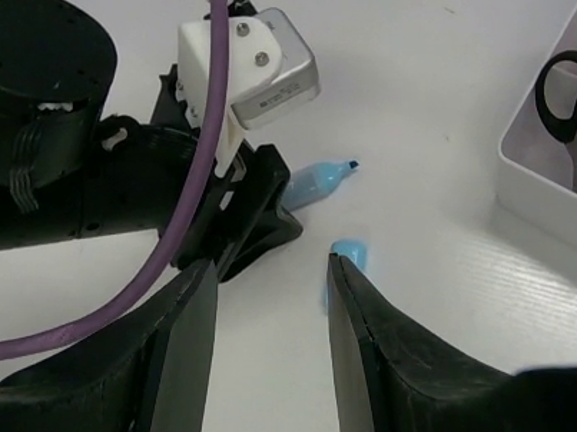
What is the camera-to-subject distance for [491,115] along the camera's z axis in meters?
0.384

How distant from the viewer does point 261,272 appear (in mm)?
394

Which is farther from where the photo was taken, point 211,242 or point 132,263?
point 132,263

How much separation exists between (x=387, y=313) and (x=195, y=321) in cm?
4.1

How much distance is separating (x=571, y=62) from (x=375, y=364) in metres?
0.263

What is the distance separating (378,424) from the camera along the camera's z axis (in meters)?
0.068

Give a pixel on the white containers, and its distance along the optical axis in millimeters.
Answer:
(574,222), 305 millimeters

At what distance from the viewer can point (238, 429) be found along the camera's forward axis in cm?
36.2

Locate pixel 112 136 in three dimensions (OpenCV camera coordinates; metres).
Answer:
(-0.080, -0.036, 0.256)

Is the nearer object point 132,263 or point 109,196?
point 109,196

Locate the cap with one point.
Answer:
(351,252)

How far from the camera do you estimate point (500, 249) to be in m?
0.352

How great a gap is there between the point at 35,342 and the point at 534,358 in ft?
0.867

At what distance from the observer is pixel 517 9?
0.405 m

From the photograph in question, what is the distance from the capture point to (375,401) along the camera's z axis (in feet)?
0.230

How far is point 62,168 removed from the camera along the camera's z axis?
223 mm

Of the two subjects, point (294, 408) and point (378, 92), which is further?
point (378, 92)

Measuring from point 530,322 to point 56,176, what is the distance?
0.886 ft

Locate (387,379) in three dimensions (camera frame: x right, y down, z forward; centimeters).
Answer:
(1.3, 2.1, 7.3)
